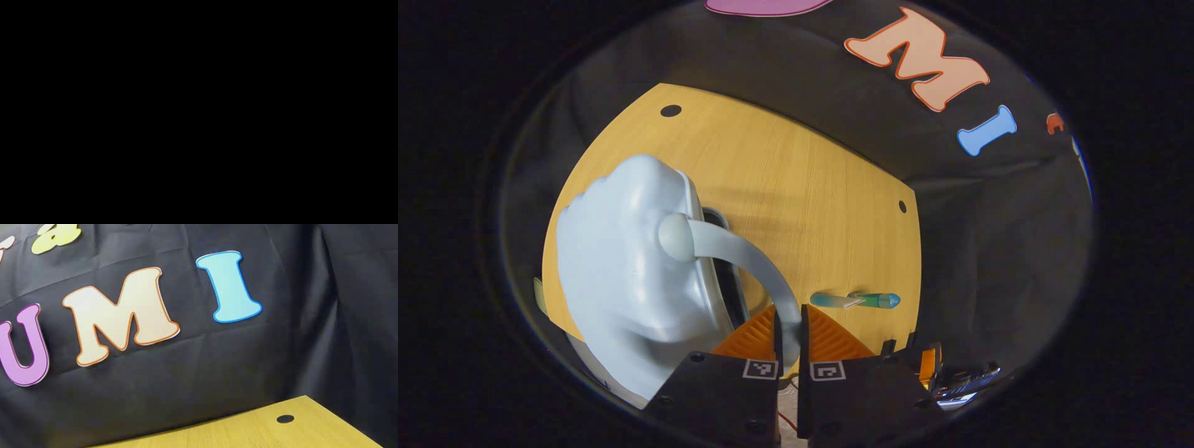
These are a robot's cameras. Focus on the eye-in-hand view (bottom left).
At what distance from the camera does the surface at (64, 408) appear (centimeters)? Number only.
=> 74.0
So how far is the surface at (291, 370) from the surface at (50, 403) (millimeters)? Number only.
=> 954
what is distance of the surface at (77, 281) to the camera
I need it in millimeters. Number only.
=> 801
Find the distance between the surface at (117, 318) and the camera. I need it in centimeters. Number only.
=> 78.7
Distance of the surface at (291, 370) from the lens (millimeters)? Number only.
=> 848
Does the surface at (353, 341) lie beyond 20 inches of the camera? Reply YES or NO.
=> YES
